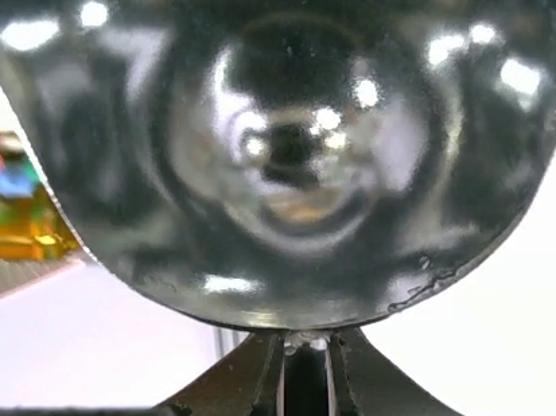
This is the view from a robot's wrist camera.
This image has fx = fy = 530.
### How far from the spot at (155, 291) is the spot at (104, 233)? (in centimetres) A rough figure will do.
Just about 1 centimetre.

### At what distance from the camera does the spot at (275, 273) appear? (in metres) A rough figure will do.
It's roughly 0.07 metres from the lens.

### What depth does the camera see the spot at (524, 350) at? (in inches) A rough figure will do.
Roughly 16 inches.

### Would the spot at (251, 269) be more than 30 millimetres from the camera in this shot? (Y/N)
Y.

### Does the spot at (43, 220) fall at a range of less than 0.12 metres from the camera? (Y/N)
N.

